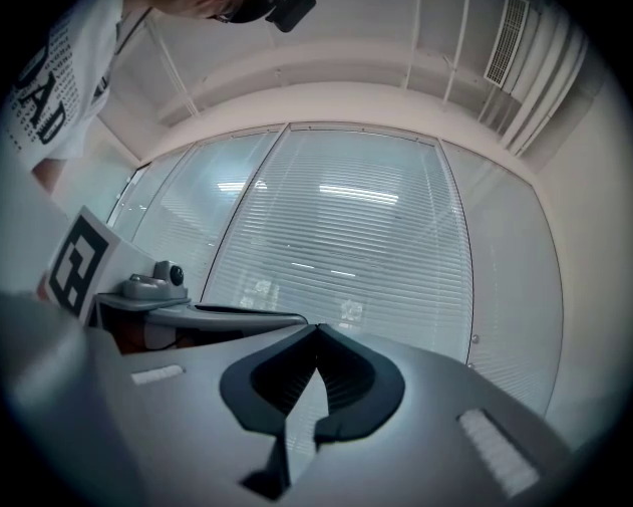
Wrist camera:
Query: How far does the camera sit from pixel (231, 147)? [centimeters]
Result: Roughly 107 centimeters
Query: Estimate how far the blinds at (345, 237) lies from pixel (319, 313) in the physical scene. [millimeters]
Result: Roughly 337 millimeters
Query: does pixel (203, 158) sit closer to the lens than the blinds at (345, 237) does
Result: No
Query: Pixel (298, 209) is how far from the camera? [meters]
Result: Roughly 0.74 meters
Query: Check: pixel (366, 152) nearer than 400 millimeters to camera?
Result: No
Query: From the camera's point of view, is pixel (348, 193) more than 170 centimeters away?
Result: No
